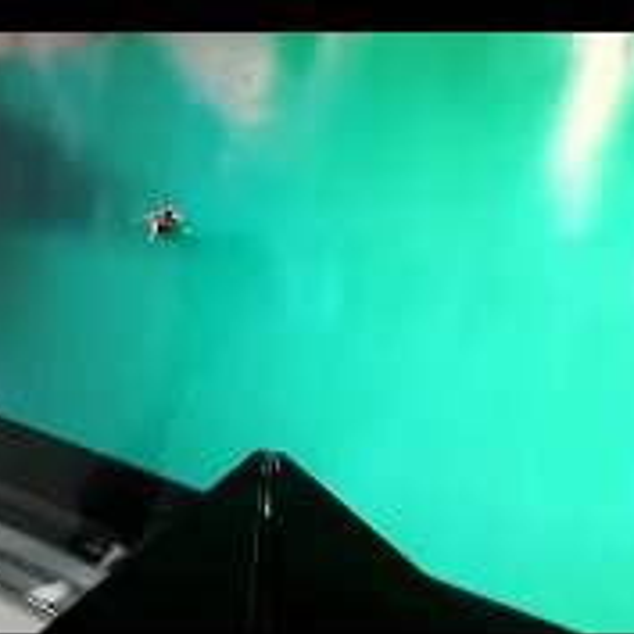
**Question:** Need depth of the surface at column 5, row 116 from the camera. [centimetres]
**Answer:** Approx. 57.7 centimetres.

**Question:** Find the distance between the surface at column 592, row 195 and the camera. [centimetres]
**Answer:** Approx. 40.9 centimetres.

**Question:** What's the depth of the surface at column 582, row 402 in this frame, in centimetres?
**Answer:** Approx. 39.9 centimetres.

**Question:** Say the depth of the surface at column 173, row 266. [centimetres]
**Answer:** Approx. 50.4 centimetres.

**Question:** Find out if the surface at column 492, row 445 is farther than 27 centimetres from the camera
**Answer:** Yes.

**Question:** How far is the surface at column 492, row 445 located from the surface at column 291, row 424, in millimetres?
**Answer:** Approx. 111 millimetres.

